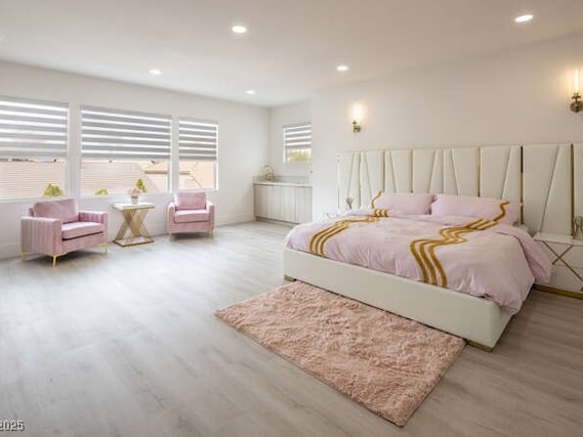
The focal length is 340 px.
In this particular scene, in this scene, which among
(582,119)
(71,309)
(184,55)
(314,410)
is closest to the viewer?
(314,410)

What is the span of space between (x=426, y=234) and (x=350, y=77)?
313 centimetres

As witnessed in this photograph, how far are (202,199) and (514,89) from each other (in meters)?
5.07

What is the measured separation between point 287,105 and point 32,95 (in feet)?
15.0

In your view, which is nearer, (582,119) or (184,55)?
(582,119)

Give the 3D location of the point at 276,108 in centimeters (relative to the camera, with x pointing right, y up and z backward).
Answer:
(-36, 255, -785)

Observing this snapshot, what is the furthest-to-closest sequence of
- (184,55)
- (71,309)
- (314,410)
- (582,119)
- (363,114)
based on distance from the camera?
1. (363,114)
2. (184,55)
3. (582,119)
4. (71,309)
5. (314,410)

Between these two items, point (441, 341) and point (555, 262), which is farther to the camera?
point (555, 262)

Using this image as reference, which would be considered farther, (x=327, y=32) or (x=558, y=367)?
(x=327, y=32)

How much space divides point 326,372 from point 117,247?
176 inches

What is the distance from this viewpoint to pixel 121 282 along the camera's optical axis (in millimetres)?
3700

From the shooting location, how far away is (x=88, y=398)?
1.83 meters

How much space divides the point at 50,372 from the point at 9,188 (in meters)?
3.97

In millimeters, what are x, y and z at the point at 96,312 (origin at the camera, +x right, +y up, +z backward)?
(-1687, -817, -2937)

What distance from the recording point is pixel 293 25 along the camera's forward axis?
132 inches

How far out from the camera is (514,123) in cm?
399

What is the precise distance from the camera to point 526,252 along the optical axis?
2.99 meters

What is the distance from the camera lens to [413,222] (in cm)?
378

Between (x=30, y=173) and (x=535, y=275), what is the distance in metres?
6.42

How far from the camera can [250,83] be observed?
5626 millimetres

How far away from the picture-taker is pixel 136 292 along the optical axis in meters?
3.43

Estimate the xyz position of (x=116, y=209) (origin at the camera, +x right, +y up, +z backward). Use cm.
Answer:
(-298, 16, -576)

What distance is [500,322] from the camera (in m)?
2.40
